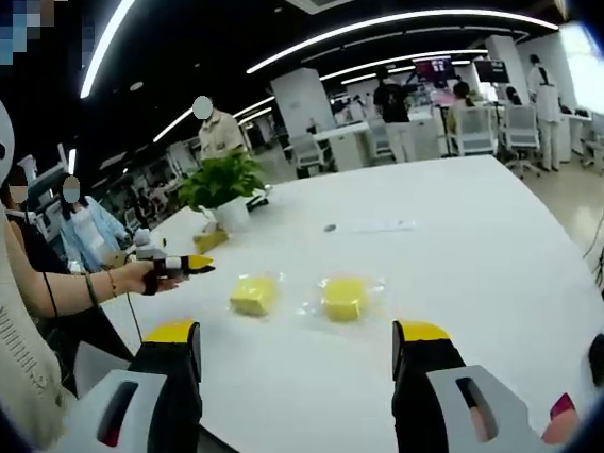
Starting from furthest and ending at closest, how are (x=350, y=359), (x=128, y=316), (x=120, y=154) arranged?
(x=120, y=154), (x=128, y=316), (x=350, y=359)

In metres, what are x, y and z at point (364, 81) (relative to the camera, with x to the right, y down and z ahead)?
(1.751, -4.013, 5.117)

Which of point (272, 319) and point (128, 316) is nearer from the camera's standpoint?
point (272, 319)

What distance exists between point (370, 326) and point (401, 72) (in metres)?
6.625

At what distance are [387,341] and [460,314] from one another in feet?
0.435

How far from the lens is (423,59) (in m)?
2.152

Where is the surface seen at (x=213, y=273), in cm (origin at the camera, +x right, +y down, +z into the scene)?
(-28.2, 15.1, 66.5)

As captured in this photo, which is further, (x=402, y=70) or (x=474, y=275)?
(x=402, y=70)

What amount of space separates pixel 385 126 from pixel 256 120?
386.1cm

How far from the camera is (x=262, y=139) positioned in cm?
549.9

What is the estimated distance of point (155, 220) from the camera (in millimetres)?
4922

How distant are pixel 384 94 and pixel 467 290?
9.108ft

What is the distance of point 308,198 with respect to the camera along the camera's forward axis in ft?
3.247

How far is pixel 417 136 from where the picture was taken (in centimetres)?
252.9

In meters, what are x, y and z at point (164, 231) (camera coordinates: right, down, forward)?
(-1.031, 0.037, 1.461)

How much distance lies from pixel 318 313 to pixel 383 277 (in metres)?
0.150

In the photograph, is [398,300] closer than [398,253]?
Yes

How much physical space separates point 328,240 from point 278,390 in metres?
0.424

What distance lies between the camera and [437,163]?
0.878 metres

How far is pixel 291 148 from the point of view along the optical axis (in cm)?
371.7

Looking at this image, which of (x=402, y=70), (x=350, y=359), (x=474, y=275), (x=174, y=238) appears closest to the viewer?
(x=350, y=359)

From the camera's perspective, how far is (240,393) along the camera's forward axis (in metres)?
0.281

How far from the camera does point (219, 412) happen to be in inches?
9.88
